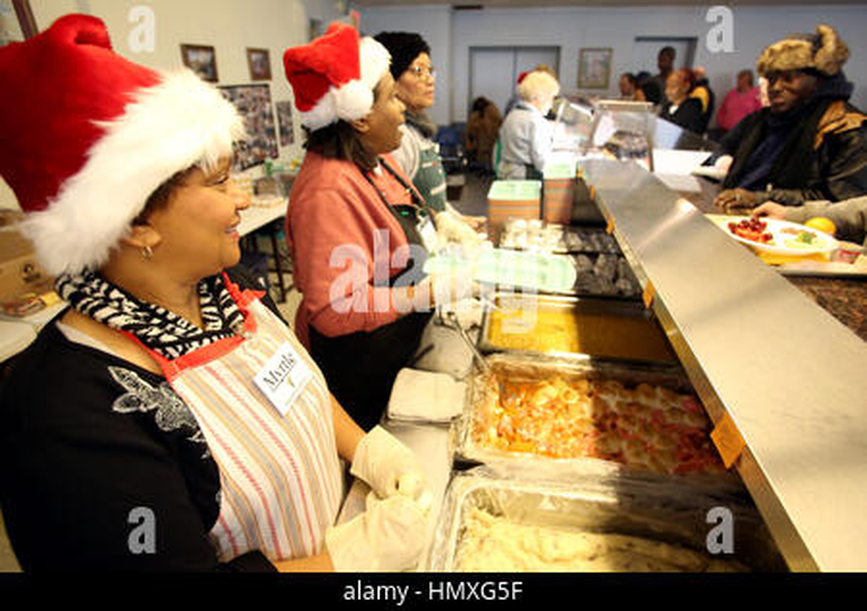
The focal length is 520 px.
- object length the white paper plate @ 781,238: 29 cm
- the woman wearing santa hat @ 357,224 z distance from camera: 114 cm
